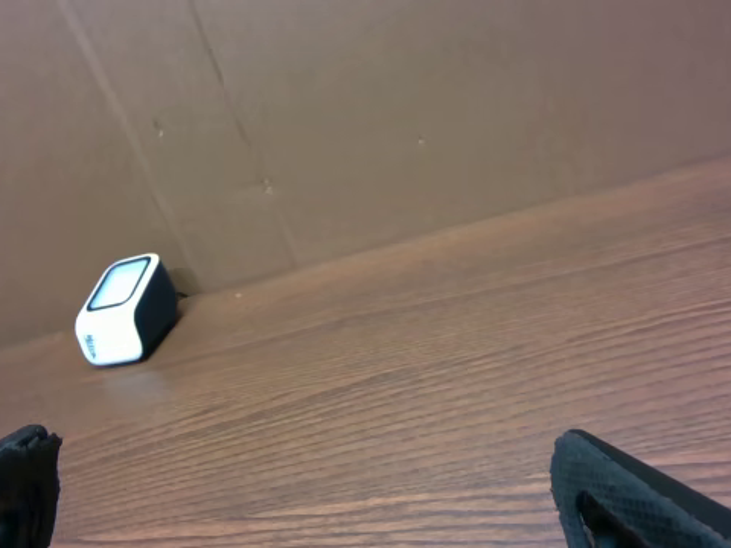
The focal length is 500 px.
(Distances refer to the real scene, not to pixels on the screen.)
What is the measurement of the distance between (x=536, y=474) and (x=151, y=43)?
562 millimetres

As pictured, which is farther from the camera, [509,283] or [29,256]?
[29,256]

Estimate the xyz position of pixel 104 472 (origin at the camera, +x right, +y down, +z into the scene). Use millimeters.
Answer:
(-222, 169, 398)

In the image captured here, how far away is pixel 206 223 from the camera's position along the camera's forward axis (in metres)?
0.639

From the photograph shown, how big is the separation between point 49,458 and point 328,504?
25.6 centimetres

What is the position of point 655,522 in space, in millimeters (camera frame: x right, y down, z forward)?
(41, 36, 75)

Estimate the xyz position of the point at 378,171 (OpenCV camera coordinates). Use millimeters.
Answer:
(14, -123, 597)

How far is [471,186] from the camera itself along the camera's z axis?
1.972 ft

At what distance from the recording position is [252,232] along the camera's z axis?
25.26 inches

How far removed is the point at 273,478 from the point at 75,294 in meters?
0.538

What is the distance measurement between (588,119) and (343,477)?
46.2 centimetres

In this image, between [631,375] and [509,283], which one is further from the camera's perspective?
[509,283]

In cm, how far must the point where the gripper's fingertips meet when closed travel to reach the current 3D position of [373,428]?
27.6

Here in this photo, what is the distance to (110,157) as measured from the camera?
60.3 centimetres

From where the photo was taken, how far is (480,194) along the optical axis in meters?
0.605

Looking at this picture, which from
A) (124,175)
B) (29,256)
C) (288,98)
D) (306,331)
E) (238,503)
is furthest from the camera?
(29,256)

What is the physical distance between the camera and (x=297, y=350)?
0.479 meters

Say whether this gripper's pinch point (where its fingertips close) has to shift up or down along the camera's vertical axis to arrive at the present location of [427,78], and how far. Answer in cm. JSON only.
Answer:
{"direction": "up", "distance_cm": 24.8}

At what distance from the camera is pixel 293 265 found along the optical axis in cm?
66.1

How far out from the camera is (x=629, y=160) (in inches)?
22.89

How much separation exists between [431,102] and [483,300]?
0.780ft

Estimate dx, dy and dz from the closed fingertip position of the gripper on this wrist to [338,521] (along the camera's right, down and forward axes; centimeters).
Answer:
(-0.7, 11.6, 20.4)

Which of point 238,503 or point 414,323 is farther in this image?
point 414,323

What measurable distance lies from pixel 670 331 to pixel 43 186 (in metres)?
0.718

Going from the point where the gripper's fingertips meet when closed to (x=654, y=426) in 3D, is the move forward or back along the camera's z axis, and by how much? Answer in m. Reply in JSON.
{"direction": "forward", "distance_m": 0.205}

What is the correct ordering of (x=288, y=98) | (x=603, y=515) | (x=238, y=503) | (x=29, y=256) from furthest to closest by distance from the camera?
(x=29, y=256) → (x=288, y=98) → (x=238, y=503) → (x=603, y=515)

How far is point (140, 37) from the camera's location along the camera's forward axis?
53.2 centimetres
